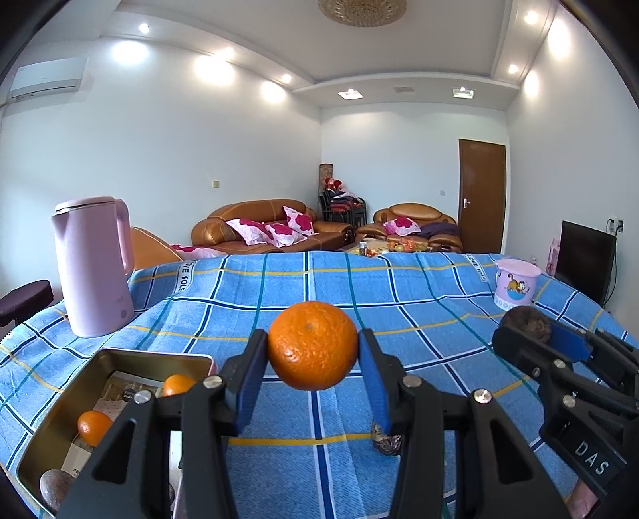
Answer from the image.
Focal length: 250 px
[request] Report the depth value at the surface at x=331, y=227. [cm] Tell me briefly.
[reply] From the lens, the surface at x=331, y=227 is about 349.8 centimetres away.
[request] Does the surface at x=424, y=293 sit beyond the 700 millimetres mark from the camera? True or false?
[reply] False
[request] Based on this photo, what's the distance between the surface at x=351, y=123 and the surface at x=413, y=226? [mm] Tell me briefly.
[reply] The distance of the surface at x=351, y=123 from the surface at x=413, y=226 is about 2395 millimetres.
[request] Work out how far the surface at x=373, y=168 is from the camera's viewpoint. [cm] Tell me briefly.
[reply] Along the camera's viewing axis, the surface at x=373, y=168 is 400.2 centimetres out.
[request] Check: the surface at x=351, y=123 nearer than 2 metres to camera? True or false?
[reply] False
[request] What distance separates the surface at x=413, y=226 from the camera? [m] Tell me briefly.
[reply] The distance from the camera to the surface at x=413, y=226 is 3.197 metres.
